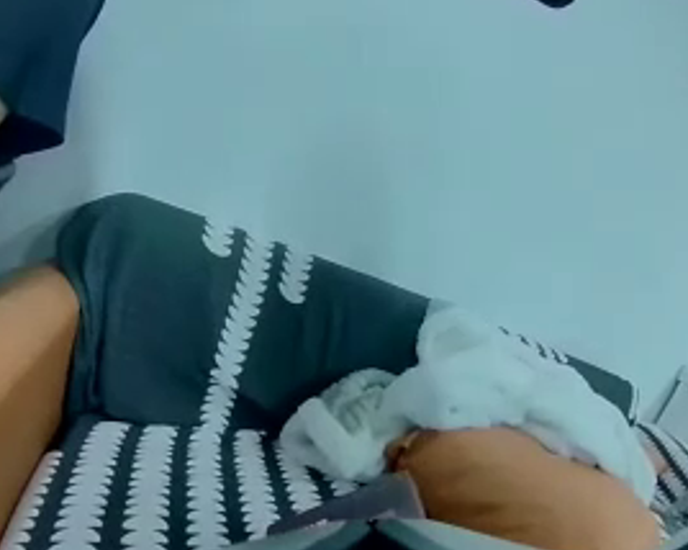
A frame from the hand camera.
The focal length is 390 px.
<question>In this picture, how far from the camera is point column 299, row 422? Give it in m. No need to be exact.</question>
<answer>~0.53m</answer>
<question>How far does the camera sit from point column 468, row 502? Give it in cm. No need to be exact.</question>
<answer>~42cm</answer>
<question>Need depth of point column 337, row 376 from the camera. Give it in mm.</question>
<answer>~580mm</answer>
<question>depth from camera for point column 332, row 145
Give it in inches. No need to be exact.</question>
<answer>~23in</answer>
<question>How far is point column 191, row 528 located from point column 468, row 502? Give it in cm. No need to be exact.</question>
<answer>~33cm</answer>
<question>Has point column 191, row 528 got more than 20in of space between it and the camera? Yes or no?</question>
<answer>no</answer>
